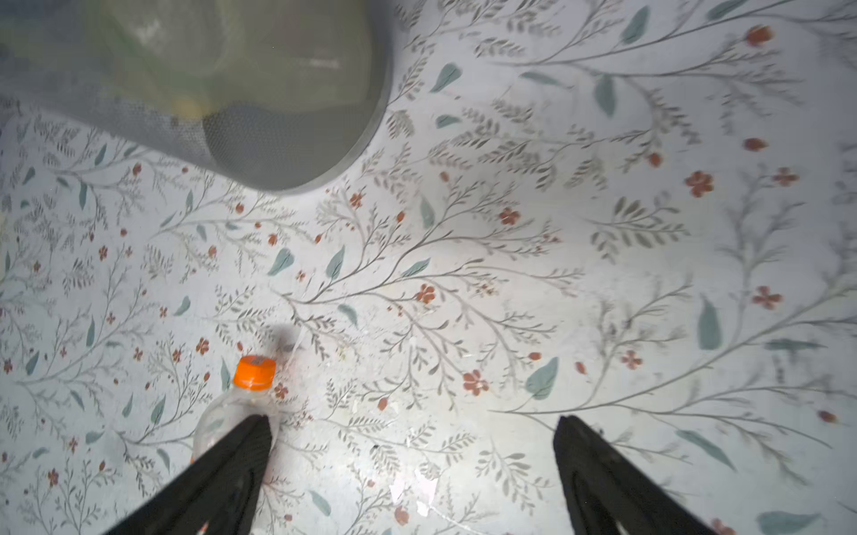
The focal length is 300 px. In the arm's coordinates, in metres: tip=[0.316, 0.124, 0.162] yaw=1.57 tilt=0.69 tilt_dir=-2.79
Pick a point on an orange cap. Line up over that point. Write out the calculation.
Orange cap: pixel (254, 374)
Going straight down, the gripper lands at: (468, 365)
Offset right in the image: about -0.169 m
Offset up in the image: about -0.009 m
Image right, in the arm's axes = (cos(yaw), sin(yaw)) = (cos(1.57), sin(1.57)) = (0.001, 1.000)
Image up, in the arm's axes = (-sin(yaw), cos(yaw)) = (-1.000, 0.001)
Move = offset right * image right + offset up * image up = -0.169 * (0.001, 1.000) + (-0.009) * (-1.000, 0.001) = (0.009, -0.169) m
New position = tip + move = (0.316, 0.124) + (0.009, -0.169) = (0.325, -0.045) m
Length of the move = sqrt(0.009^2 + (-0.169)^2) = 0.169 m
Lined up before the move (within 0.02 m)? 0.169 >= 0.02, so no
